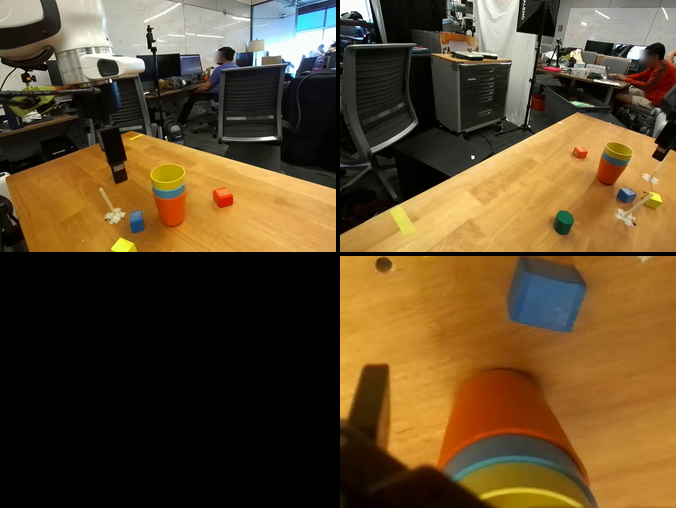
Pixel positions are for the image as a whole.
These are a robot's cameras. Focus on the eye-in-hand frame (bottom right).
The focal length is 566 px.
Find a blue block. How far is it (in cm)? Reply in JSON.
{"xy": [546, 294], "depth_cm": 29.7}
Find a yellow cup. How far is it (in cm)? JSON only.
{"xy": [531, 489], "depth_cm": 22.0}
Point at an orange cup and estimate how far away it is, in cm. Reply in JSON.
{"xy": [504, 411], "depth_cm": 28.3}
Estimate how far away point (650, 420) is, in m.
0.358
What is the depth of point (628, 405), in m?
0.355
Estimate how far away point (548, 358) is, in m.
0.345
